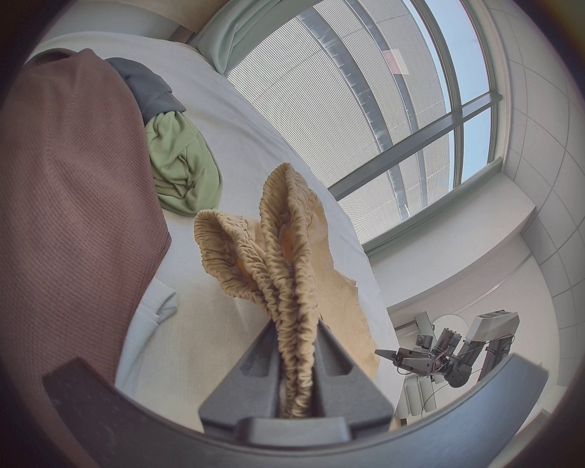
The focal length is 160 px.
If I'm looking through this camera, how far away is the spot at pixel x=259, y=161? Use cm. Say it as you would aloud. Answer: Thirty-seven centimetres
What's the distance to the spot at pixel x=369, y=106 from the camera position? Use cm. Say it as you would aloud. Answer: Ninety-three centimetres
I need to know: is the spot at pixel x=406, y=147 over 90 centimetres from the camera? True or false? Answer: True
